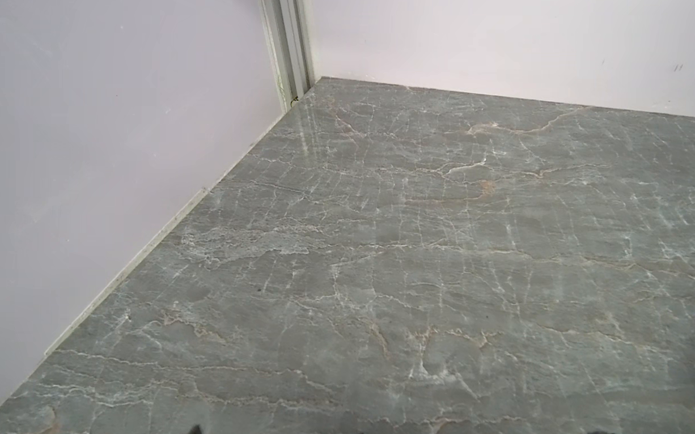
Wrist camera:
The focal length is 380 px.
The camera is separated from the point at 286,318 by 234 mm.
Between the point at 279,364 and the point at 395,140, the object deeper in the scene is the point at 395,140.
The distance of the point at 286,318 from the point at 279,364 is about 28 mm.
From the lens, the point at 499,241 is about 258 mm away.
